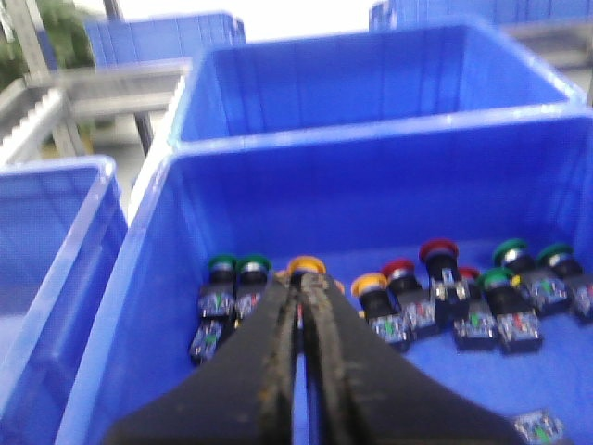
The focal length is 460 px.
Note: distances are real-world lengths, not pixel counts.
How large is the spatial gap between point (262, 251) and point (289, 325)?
42.8 cm

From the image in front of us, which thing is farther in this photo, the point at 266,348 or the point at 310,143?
the point at 310,143

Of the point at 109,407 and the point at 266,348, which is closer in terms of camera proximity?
the point at 266,348

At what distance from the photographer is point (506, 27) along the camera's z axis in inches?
51.03

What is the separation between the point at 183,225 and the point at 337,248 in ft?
0.575

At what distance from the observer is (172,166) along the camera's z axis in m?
0.422

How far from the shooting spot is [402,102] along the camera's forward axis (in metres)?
0.730

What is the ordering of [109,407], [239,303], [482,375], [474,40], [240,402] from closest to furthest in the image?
[240,402]
[109,407]
[482,375]
[239,303]
[474,40]

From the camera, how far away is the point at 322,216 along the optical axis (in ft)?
1.588

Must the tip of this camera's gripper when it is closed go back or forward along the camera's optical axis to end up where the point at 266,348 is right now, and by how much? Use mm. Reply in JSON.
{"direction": "back", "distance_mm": 39}

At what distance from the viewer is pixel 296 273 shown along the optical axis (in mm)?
435

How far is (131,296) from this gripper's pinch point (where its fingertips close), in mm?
221

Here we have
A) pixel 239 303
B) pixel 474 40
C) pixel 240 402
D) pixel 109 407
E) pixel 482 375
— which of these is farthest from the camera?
pixel 474 40

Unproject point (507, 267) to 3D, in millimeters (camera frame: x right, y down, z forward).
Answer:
(211, 64, 463)

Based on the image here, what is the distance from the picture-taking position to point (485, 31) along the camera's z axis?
63.9 centimetres

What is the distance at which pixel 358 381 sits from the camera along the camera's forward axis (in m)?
0.066

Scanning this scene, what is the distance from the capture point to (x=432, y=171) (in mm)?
456

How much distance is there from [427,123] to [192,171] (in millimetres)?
230

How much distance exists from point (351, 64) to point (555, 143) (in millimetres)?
337

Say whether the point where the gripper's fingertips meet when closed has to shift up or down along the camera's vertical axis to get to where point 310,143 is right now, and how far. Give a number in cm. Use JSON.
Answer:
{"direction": "up", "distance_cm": 9.0}

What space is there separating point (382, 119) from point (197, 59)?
0.995 feet

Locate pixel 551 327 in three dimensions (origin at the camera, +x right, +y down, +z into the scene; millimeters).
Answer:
(237, 116, 430)

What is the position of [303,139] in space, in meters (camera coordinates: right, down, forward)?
(0.006, -0.061, 0.436)

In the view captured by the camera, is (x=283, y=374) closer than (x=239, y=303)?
Yes

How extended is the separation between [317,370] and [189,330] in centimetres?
35.8

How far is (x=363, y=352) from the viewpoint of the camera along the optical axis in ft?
0.247

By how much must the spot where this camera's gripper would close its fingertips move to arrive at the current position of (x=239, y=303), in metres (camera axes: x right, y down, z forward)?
(-0.056, 0.064, 0.328)
